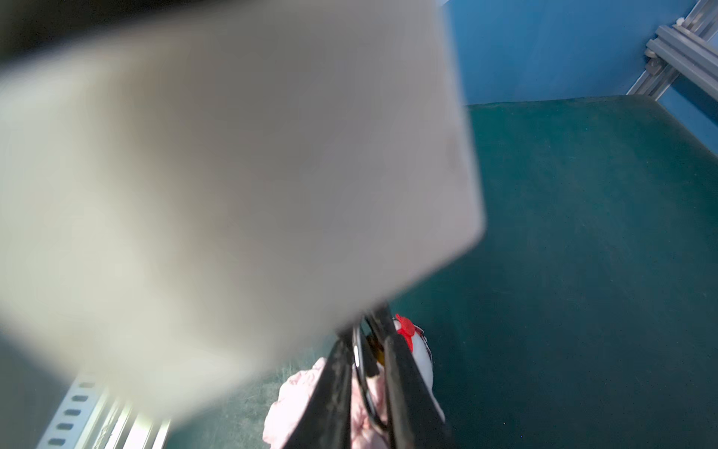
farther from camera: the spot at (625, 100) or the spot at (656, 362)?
the spot at (625, 100)

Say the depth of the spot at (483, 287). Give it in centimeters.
roughly 30.5cm

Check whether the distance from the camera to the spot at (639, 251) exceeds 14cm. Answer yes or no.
yes

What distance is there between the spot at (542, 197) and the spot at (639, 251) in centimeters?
roughly 11.8cm

